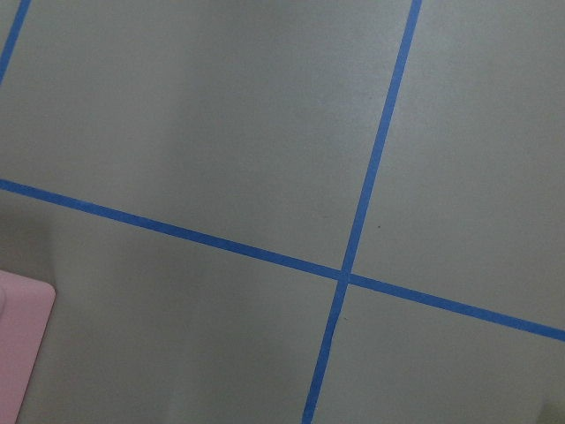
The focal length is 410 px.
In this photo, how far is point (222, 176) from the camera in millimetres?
405

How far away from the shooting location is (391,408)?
381mm

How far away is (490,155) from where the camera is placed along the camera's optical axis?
409 millimetres

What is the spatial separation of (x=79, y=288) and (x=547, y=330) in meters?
0.453

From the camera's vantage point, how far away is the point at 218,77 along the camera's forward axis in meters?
0.417

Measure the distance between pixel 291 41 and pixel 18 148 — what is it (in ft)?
0.974

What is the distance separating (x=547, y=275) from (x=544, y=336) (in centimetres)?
5.9

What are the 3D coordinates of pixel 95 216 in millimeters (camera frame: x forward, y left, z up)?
(401, 184, -6)

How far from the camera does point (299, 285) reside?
0.394 m

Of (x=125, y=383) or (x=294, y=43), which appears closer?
(x=125, y=383)

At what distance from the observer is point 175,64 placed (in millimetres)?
418

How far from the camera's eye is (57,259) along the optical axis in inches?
15.56

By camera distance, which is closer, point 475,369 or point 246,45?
point 475,369

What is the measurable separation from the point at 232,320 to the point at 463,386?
8.96 inches

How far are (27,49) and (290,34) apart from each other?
27.2cm

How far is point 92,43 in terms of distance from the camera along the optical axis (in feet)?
1.378

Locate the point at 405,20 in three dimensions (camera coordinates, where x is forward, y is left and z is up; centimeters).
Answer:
(42.5, -12.8, 19.8)

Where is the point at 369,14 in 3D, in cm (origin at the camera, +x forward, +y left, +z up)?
(42.5, -9.1, 20.5)

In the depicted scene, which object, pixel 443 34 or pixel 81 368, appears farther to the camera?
pixel 443 34

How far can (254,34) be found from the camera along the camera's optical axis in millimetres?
422

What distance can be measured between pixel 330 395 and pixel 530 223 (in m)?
0.257
